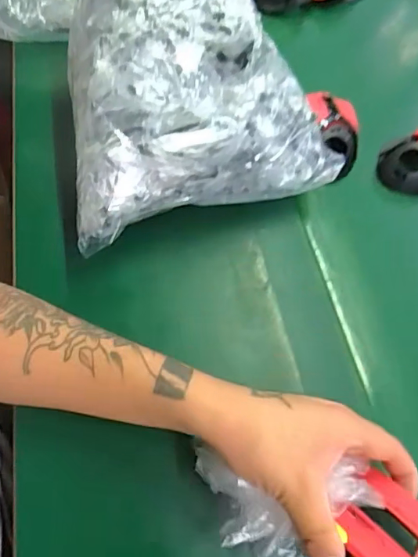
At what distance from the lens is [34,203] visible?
19.73 inches

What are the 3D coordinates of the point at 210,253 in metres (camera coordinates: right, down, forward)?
(-0.003, -0.026, 0.492)

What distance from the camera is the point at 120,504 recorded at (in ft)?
1.21

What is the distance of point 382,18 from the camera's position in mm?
1159

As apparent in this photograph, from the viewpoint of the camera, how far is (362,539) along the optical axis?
1.085 feet

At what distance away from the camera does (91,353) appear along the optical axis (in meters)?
0.35

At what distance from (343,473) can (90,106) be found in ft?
1.19

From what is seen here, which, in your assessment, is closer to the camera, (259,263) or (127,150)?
(127,150)

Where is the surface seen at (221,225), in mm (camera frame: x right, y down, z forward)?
(8, -55, 499)

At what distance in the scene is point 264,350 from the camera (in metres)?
0.45

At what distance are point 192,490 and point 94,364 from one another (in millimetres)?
124

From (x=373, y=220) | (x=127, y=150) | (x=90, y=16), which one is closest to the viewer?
(x=127, y=150)

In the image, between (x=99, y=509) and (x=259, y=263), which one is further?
(x=259, y=263)

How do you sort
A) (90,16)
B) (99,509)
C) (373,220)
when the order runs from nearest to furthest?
(99,509) < (90,16) < (373,220)

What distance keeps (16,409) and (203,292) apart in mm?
202

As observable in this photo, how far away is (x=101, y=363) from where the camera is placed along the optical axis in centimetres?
35.2

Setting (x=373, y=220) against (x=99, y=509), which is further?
(x=373, y=220)

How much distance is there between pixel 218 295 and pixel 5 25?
0.48m

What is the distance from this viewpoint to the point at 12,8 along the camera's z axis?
59.1cm

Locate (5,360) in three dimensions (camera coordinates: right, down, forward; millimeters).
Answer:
(-162, 64, 355)

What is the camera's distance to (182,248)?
496 millimetres

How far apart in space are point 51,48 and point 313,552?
64.9cm

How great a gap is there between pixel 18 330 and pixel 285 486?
21.8 centimetres
